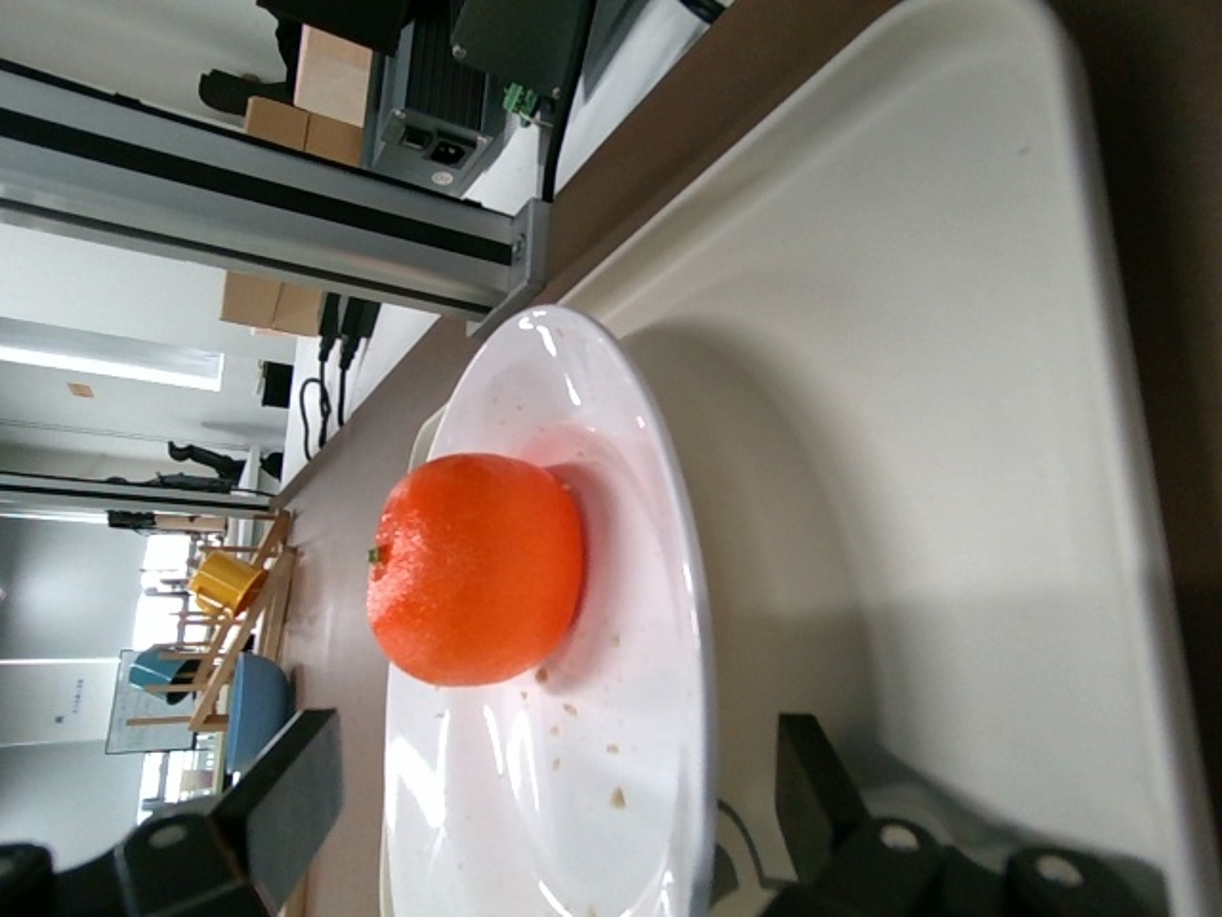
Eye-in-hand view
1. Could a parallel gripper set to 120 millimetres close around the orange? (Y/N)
Y.
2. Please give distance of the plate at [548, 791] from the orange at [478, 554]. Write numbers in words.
Eighty-six millimetres.
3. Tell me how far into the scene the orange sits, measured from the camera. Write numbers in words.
Two hundred three millimetres.
